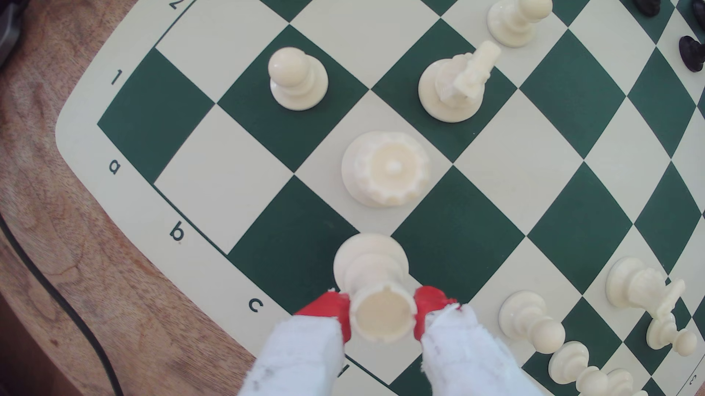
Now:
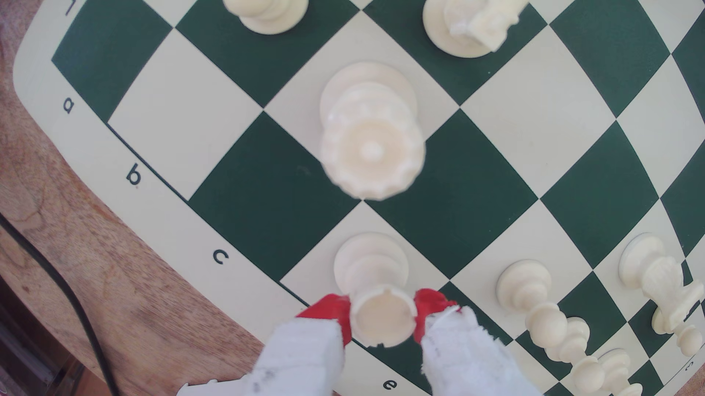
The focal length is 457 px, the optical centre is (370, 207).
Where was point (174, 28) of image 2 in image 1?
[216, 103]
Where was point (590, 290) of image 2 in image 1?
[583, 315]
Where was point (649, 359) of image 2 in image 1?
[651, 376]
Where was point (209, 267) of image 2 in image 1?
[244, 314]
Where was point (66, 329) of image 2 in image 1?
[95, 383]
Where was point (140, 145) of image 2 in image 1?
[184, 205]
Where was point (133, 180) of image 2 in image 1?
[177, 237]
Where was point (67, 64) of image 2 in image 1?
[113, 129]
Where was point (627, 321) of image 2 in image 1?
[622, 341]
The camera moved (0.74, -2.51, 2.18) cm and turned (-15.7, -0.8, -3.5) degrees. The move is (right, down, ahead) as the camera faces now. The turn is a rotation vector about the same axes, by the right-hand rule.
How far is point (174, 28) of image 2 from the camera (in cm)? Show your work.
Match in image 1: (216, 103)
Lens distortion: too large to triangulate
Depth by eye ~ 10.5 cm
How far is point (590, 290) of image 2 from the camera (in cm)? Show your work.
Match in image 1: (583, 315)
Lens distortion: too large to triangulate
Depth by eye ~ 13.9 cm
